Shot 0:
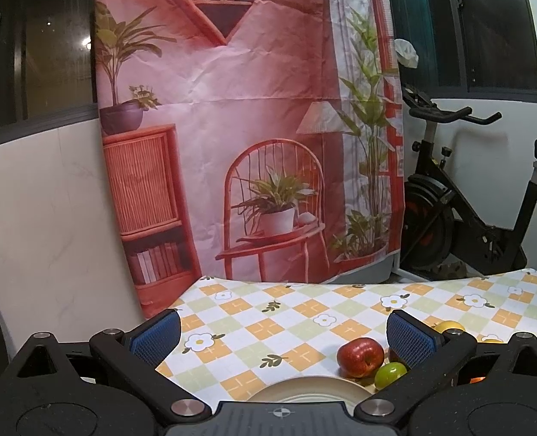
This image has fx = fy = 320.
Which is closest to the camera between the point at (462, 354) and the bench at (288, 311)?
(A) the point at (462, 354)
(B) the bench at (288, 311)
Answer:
A
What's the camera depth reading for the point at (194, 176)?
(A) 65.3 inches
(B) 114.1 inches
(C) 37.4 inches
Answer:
C
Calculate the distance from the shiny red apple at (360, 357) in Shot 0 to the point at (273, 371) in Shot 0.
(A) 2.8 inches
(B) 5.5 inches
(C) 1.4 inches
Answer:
B
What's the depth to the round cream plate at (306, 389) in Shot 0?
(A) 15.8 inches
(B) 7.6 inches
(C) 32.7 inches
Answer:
A
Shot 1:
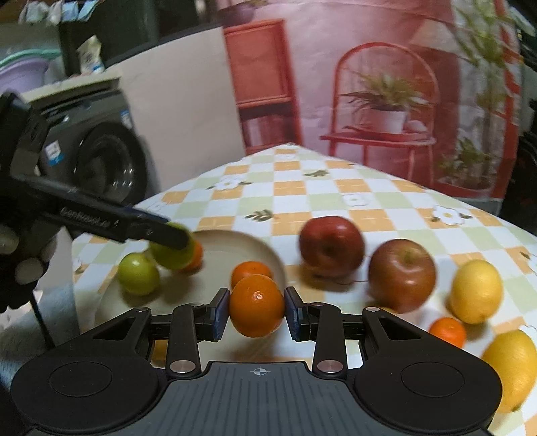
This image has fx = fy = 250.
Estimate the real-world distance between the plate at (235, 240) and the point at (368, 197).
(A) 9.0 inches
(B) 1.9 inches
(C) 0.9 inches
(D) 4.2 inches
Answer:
A
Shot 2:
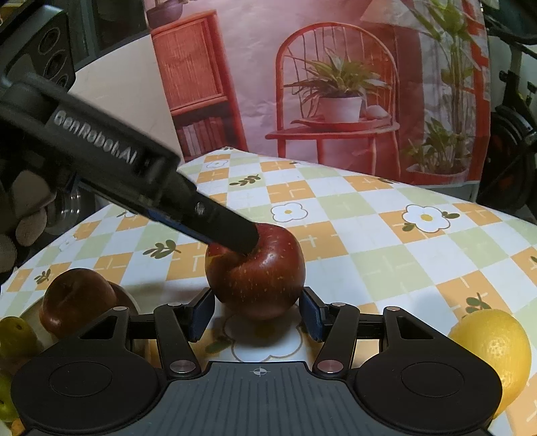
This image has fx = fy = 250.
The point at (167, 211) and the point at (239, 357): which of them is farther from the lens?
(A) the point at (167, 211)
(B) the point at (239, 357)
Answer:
B
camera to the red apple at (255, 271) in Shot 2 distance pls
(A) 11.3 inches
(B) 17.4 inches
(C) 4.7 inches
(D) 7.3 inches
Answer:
C
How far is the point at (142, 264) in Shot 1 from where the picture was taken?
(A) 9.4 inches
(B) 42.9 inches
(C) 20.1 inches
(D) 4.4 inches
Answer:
A
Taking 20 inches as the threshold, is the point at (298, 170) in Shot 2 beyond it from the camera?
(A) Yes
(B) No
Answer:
B
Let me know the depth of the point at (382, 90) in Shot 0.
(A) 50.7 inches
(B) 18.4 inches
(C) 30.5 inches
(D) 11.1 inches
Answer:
A
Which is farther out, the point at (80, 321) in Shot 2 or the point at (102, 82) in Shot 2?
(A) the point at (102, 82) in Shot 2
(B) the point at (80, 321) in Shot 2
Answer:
A
